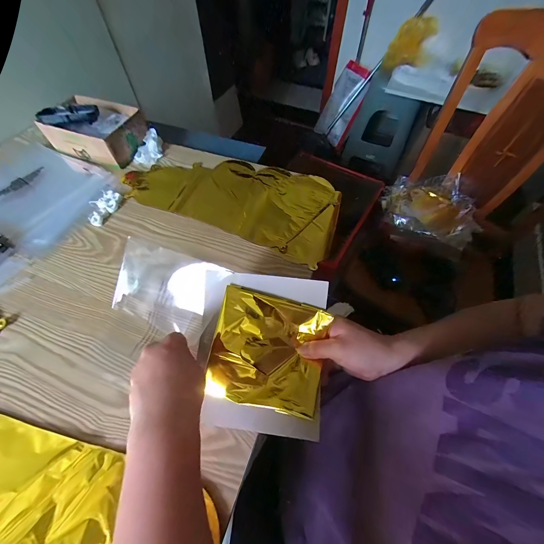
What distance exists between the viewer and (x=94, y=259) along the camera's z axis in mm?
429

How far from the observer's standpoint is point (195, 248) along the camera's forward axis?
437mm

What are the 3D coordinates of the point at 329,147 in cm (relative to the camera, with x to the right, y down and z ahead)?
(41.7, -90.8, 180.3)

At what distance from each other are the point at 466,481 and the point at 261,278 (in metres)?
0.254

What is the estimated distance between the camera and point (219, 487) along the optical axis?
0.267 m

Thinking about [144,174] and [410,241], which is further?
[410,241]

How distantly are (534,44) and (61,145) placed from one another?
1.230 meters

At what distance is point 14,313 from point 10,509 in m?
0.249

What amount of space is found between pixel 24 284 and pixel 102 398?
0.245 meters

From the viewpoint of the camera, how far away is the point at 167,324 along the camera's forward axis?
33.5 cm

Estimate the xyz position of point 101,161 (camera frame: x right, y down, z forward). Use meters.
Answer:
(-0.379, -0.246, 0.548)

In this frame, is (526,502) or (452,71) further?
(452,71)

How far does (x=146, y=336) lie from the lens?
34.7 cm

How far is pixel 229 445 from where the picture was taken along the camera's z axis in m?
0.286

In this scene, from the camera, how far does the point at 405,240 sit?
763 mm

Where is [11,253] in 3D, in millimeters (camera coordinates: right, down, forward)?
(-453, -32, 430)

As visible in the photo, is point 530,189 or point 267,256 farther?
point 530,189

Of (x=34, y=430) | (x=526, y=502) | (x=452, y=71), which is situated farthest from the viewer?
(x=452, y=71)

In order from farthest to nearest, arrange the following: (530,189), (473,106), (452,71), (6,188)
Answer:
(473,106)
(452,71)
(530,189)
(6,188)

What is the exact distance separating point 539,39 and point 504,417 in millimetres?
1009

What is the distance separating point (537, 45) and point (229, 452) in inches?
46.28

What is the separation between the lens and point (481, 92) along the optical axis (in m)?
1.621

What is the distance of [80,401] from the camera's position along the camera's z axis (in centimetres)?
31.4
